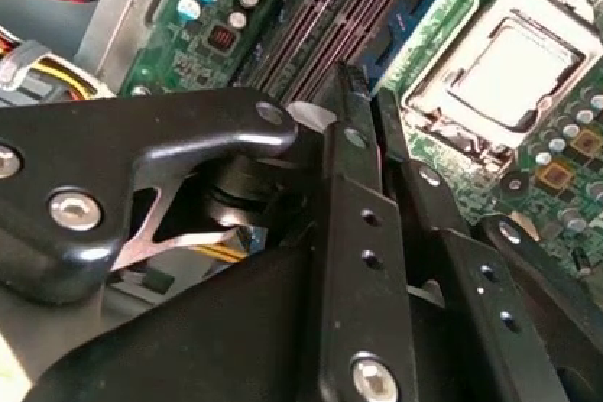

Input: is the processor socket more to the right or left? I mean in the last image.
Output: right
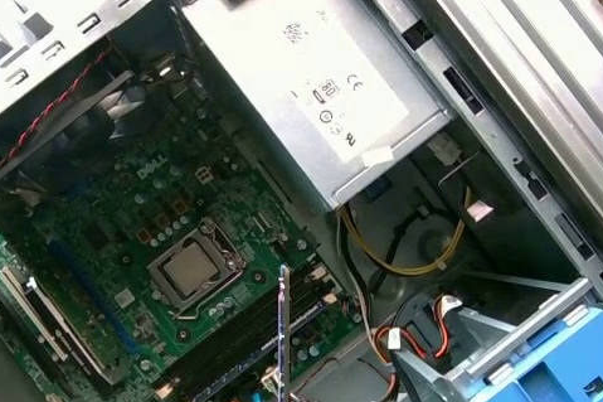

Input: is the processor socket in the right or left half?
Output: left
